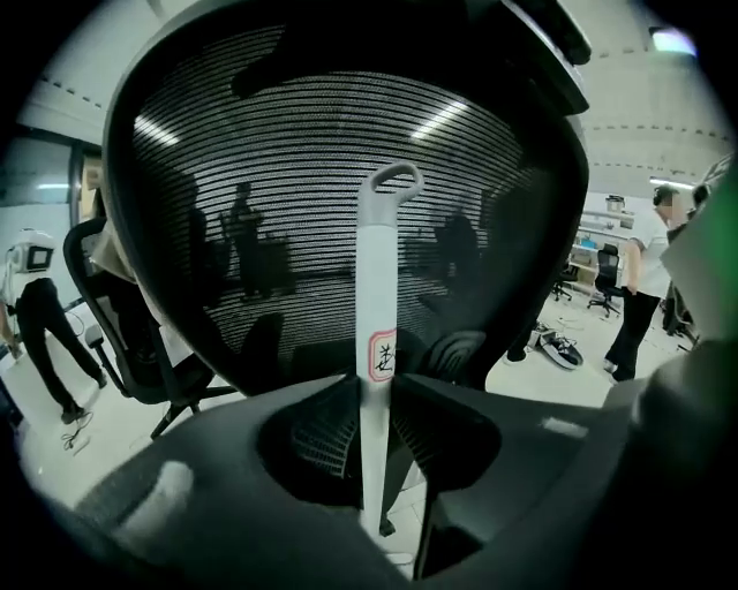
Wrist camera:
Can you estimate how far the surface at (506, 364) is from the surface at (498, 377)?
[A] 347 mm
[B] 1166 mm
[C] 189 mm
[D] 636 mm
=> [C] 189 mm
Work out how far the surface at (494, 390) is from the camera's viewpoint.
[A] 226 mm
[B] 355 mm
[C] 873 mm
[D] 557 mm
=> [C] 873 mm
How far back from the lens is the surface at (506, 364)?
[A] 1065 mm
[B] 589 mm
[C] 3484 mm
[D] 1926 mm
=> [A] 1065 mm
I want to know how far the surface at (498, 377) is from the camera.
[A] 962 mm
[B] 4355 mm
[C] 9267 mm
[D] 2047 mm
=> [A] 962 mm
